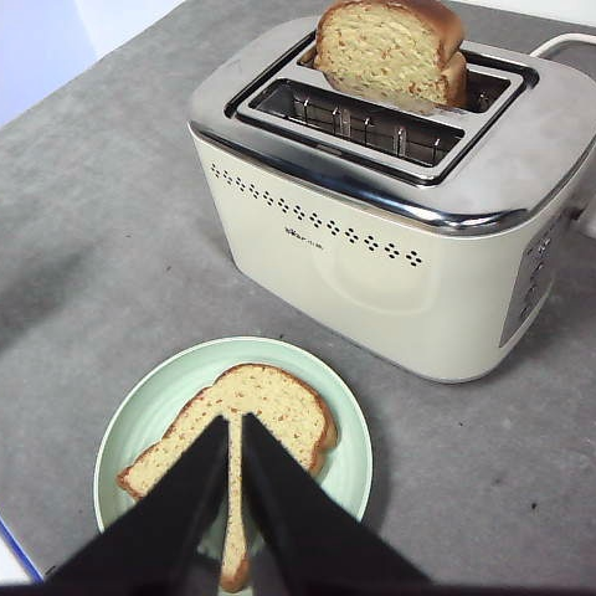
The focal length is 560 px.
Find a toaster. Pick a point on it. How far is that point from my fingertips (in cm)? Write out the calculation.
Where the fingertips would meet: at (236, 430), depth: about 12.3 cm
Toaster: at (409, 224), depth: about 30.1 cm
Forward = object depth - fingertip depth = 30.1 - 12.3 = 17.8 cm
Right of the fingertips: about 9.4 cm
Down from the fingertips: about -6.8 cm
Distance = sqrt(forward^2 + right^2 + down^2) = sqrt(17.8^2 + 9.4^2 + (-6.8)^2) = 21.2 cm
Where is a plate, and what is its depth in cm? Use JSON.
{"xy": [154, 402], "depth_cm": 45.6}
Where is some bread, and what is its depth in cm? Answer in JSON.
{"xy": [394, 49], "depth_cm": 35.8}
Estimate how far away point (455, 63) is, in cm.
34.2
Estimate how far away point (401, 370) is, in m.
0.436
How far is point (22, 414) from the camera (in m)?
0.491
